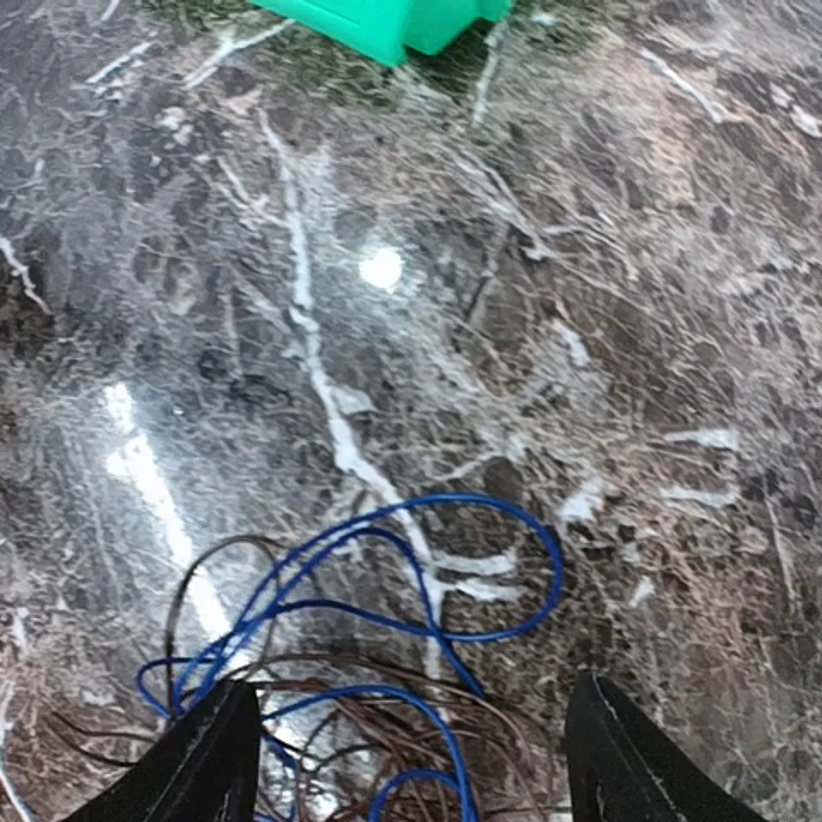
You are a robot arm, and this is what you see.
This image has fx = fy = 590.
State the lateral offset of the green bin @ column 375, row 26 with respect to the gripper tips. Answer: 1.2 cm left
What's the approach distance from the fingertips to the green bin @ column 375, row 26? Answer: 13.8 cm
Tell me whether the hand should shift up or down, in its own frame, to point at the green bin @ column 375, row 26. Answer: up
